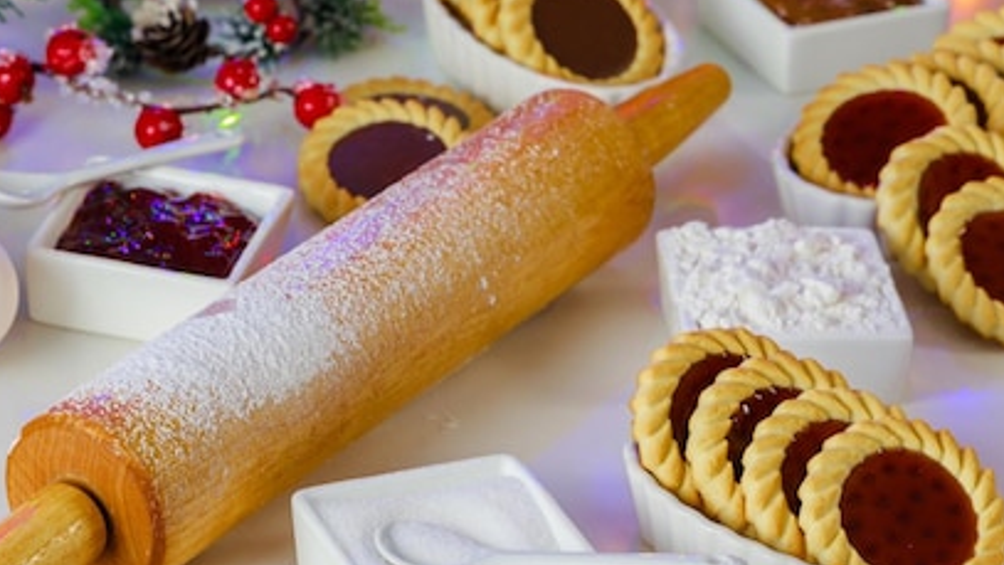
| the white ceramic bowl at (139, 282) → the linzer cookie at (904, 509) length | 9.5 inches |
